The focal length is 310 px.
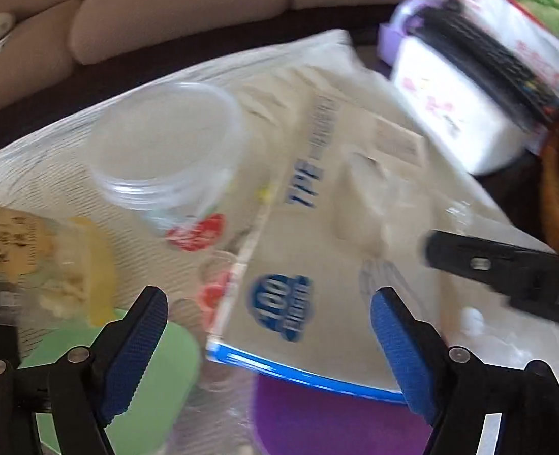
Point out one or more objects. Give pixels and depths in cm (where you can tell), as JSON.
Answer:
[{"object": "beige glove box", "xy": [321, 230]}, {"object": "clear plastic tub", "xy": [168, 143]}, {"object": "white tissue box", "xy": [463, 103], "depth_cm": 25.5}, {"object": "green lid", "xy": [148, 393], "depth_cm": 15.7}, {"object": "purple lid", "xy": [331, 433], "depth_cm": 14.7}, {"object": "yellow snack packet", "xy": [1, 255], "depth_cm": 16.1}]

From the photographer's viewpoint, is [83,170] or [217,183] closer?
[217,183]

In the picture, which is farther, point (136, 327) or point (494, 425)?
point (494, 425)

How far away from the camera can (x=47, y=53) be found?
555mm

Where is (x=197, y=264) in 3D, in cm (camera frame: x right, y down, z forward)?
(-6.5, 3.0, 24.5)

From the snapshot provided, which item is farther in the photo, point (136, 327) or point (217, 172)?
point (217, 172)

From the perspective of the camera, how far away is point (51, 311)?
17.8cm

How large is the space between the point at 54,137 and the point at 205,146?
0.918 ft

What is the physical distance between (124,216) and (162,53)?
65.6 centimetres

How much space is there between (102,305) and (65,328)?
3.7 cm

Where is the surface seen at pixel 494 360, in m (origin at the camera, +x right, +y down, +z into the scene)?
(0.165, 0.104, 0.183)

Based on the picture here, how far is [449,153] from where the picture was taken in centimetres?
29.6

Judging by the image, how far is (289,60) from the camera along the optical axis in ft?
1.170

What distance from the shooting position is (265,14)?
735 mm

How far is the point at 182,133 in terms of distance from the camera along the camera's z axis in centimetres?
18.0

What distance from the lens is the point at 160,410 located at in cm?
14.6

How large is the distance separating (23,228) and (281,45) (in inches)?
14.49

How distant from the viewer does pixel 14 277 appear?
6.46 inches
